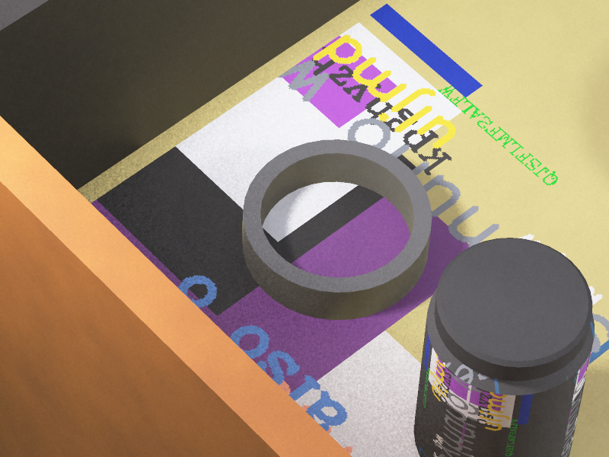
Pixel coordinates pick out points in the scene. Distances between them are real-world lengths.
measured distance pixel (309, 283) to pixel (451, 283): 0.4 ft
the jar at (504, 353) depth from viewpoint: 3.9 ft
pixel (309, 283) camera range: 4.3 ft
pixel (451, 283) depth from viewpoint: 3.9 ft
